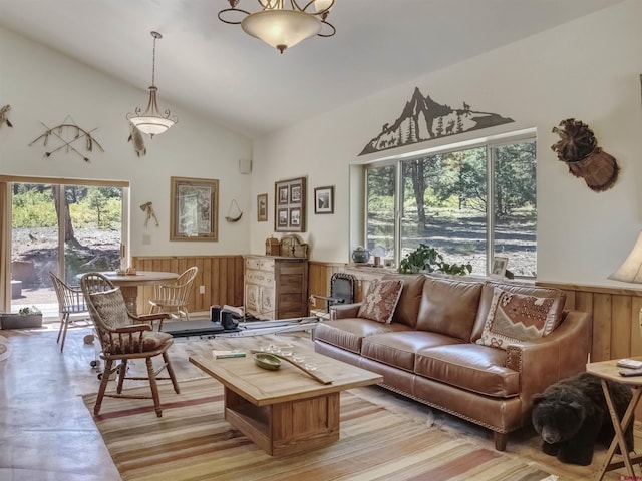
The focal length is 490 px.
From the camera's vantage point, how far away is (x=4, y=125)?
6336 millimetres

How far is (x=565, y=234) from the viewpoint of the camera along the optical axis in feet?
12.0

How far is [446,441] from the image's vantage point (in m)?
2.95

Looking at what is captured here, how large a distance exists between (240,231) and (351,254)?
9.02 feet

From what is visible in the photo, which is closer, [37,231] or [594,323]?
[594,323]

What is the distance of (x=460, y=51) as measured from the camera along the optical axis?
14.0ft

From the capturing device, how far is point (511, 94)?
4.04m

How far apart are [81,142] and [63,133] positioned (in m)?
0.24

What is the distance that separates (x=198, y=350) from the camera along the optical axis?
5223 mm

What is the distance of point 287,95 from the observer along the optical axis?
603 centimetres

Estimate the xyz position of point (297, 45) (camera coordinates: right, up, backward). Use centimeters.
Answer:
(-23, 187, -470)

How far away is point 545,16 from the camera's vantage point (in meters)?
3.58

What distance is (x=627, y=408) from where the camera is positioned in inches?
101

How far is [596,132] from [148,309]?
6.13 meters

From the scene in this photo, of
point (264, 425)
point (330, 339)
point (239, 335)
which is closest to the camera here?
point (264, 425)

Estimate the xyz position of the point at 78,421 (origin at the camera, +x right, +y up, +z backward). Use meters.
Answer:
(-1.58, -1.18, -3.21)

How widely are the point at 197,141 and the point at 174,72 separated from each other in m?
1.52

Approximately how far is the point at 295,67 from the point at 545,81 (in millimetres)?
2554

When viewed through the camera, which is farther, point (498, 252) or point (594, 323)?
point (498, 252)

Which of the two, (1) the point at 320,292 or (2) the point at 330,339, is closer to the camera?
(2) the point at 330,339

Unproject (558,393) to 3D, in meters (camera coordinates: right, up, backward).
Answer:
(1.31, -0.85, -2.72)

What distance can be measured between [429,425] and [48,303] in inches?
226

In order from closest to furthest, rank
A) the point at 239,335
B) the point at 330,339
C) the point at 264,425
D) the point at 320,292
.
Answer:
1. the point at 264,425
2. the point at 330,339
3. the point at 239,335
4. the point at 320,292
